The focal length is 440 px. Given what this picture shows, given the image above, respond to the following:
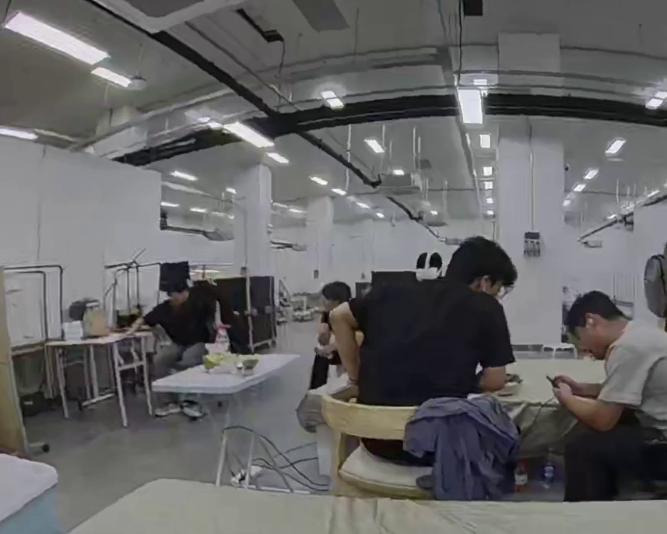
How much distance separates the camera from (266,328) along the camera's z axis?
7268 mm

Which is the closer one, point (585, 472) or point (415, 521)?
point (415, 521)

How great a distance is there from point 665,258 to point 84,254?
595.9 centimetres

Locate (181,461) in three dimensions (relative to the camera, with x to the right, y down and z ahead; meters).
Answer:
(-1.077, 1.205, 2.696)

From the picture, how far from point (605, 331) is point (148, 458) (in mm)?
2918

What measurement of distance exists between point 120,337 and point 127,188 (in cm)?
343.1

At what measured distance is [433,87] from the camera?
619.0cm

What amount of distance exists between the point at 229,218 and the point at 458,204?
4.009 metres

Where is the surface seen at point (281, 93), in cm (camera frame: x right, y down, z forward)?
(-95.7, -281.1, 700.9)

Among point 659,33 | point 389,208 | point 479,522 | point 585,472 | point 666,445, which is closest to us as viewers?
point 479,522

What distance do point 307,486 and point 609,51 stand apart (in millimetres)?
7589

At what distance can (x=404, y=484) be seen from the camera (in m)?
1.211

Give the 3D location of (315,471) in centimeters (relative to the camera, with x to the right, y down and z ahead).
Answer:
(-14.7, 115.2, 237.7)

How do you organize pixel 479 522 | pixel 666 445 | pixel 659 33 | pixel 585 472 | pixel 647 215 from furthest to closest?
pixel 659 33, pixel 647 215, pixel 585 472, pixel 666 445, pixel 479 522

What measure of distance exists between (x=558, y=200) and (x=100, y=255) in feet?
20.694

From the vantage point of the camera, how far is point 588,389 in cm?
148.2

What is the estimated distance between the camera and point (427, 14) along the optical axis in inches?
233.10

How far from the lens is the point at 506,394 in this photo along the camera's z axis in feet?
6.421

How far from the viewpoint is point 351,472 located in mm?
1349

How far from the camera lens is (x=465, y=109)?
543.6 cm

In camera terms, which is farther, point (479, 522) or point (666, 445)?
point (666, 445)

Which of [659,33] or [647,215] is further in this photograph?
[659,33]

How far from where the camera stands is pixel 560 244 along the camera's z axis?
584.2cm
